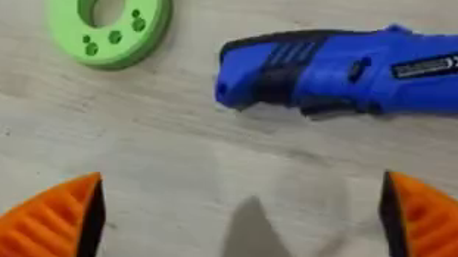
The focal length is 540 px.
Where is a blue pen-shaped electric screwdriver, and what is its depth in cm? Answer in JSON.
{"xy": [386, 71], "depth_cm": 30.6}
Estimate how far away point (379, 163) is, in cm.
34.2
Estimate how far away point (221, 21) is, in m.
0.379
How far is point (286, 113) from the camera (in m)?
0.360
